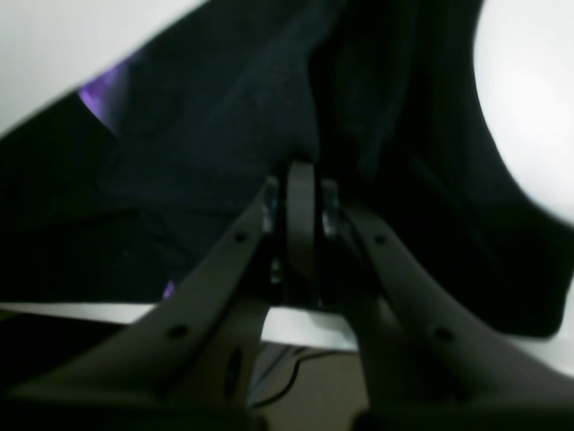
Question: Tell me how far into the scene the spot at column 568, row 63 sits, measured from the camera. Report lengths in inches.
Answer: 5.0 inches

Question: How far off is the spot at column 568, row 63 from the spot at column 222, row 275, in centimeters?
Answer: 16.0 centimeters

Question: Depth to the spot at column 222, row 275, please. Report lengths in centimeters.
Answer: 7.4 centimeters

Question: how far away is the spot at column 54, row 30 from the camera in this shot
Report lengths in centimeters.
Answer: 28.7 centimeters

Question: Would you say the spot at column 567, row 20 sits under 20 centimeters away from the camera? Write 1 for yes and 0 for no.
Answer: 1

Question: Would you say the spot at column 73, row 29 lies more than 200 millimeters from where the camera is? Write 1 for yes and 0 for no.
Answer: 1

